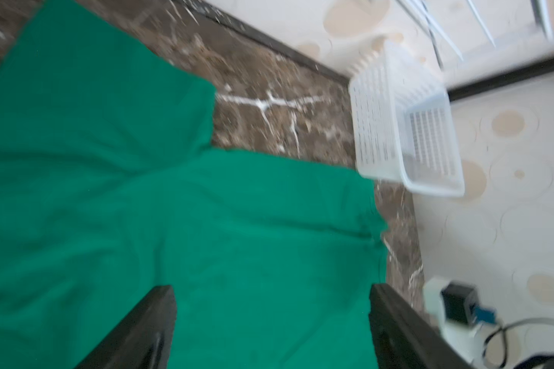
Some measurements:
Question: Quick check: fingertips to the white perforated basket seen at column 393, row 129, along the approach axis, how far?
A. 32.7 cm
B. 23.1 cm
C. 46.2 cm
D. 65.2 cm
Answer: A

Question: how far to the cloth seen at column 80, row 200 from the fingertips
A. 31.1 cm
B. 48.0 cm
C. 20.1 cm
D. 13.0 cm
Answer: C

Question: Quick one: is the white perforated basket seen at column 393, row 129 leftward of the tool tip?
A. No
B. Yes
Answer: A

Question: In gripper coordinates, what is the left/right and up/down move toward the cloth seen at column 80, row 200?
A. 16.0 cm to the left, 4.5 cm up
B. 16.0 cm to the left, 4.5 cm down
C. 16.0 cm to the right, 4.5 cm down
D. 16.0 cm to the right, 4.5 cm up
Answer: B

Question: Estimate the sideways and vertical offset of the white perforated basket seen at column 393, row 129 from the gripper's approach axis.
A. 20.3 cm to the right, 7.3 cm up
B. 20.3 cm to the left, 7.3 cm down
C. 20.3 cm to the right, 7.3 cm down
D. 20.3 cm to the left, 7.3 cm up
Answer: C

